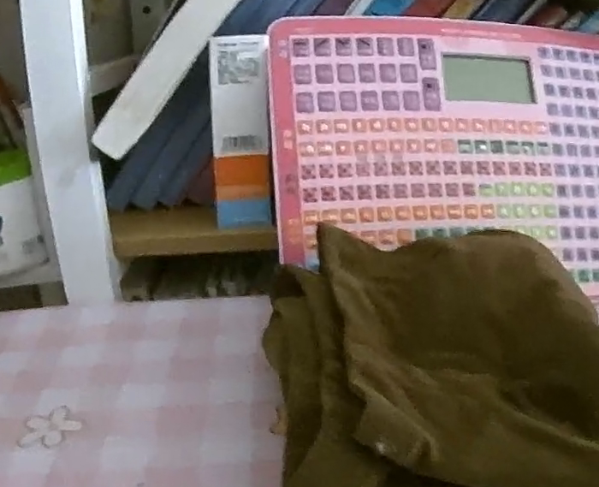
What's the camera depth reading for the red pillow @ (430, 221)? This photo doesn't show any red pillow.
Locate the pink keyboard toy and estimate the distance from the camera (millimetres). (477, 148), 437mm
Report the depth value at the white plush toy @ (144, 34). I can't answer that: there isn't a white plush toy in the photo.
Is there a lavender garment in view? no
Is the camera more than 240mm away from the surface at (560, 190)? yes
